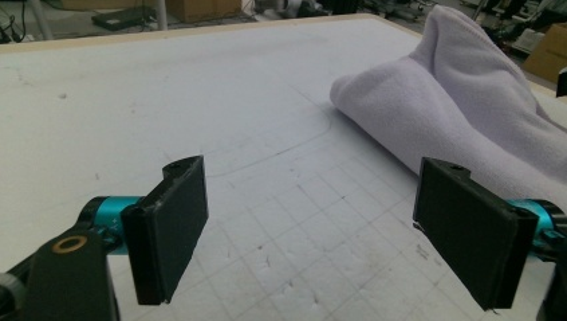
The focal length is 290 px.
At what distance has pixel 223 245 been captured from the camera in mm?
156

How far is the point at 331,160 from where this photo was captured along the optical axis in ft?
0.73

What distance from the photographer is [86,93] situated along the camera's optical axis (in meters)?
0.24

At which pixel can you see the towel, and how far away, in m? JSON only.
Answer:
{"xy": [469, 112], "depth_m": 0.222}

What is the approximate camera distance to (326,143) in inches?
9.34

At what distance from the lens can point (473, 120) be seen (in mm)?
219

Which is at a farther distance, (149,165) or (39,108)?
(39,108)

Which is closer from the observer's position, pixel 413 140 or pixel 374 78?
pixel 413 140

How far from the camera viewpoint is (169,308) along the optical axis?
0.423 ft

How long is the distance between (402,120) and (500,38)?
3660 millimetres

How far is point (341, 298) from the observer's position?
0.474 feet

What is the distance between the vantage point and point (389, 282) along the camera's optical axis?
0.15m

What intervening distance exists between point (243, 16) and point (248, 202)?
2463mm

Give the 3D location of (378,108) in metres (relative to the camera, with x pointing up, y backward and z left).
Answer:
(0.042, -0.233, -0.076)

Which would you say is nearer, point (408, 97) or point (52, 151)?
point (52, 151)

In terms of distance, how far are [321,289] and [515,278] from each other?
9.6 cm

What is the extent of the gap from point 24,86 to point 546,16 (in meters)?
3.92

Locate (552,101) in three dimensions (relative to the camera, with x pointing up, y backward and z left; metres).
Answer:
(0.078, -0.382, -0.355)
